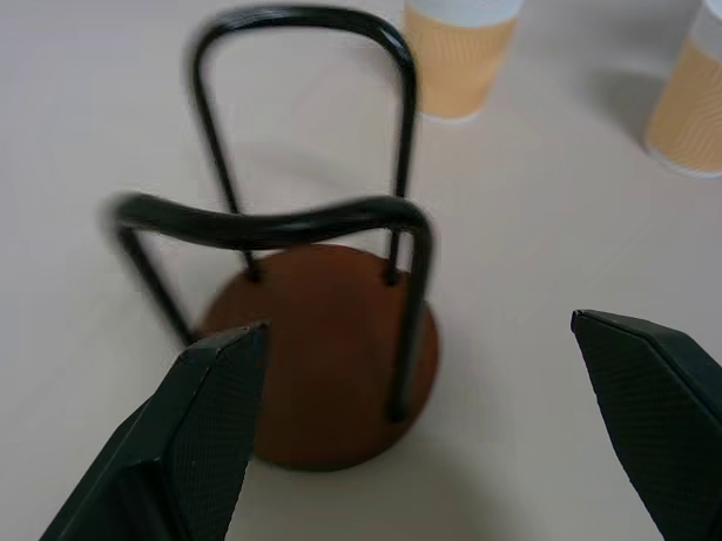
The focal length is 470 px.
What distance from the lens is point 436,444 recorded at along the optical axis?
0.589 feet

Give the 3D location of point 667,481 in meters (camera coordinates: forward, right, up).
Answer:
(0.070, 0.048, -0.033)

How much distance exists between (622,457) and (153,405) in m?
0.082

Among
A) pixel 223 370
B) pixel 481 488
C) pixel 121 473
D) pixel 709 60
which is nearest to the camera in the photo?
pixel 121 473

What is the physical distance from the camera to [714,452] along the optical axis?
0.060 meters

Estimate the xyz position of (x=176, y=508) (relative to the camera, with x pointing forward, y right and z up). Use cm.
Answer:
(6.2, -2.5, -3.2)

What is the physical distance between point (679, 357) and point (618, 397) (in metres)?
0.018

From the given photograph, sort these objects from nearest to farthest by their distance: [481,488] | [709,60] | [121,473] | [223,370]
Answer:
1. [121,473]
2. [223,370]
3. [481,488]
4. [709,60]

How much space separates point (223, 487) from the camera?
0.075 meters

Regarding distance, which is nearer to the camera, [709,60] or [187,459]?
[187,459]

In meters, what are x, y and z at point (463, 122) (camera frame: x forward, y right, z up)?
(0.301, 0.066, 0.096)

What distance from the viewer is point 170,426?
0.207ft

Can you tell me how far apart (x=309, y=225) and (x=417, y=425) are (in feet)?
0.395

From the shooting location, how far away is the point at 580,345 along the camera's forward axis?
10.1cm

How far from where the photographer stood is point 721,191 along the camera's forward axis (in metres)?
0.271

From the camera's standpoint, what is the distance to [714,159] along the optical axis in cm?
26.2

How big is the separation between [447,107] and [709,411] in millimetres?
259

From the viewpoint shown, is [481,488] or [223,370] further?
[481,488]

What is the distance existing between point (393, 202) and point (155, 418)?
6.0 centimetres

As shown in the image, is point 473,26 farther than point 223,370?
Yes

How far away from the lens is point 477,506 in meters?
0.164

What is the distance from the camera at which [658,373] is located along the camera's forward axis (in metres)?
0.073

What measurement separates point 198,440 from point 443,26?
0.253 meters
